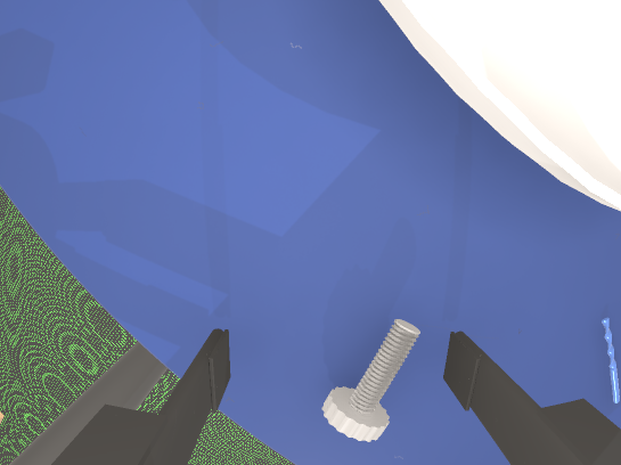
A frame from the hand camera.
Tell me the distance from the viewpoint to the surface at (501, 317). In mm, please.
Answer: It's roughly 129 millimeters from the lens.
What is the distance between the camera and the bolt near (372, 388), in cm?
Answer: I'd estimate 11.5 centimeters.
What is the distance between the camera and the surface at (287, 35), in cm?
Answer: It's 11.6 centimeters away.
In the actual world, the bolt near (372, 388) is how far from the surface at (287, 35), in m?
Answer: The distance is about 0.124 meters.
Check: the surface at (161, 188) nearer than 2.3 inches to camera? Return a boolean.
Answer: false
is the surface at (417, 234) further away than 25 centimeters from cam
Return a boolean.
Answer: false
